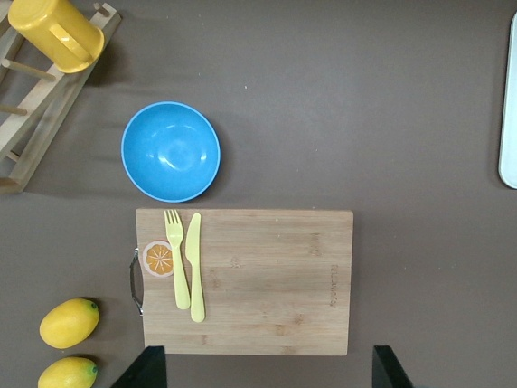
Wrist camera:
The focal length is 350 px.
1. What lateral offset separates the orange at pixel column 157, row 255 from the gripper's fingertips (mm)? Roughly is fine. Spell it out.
One hundred ninety-five millimetres to the left
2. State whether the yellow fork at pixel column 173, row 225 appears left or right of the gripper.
Left
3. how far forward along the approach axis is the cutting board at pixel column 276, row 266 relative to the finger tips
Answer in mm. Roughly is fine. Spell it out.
Three hundred seventy-four millimetres
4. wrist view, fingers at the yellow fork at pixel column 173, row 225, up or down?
Up
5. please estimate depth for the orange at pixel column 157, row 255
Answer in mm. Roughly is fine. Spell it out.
Five hundred thirty-three millimetres
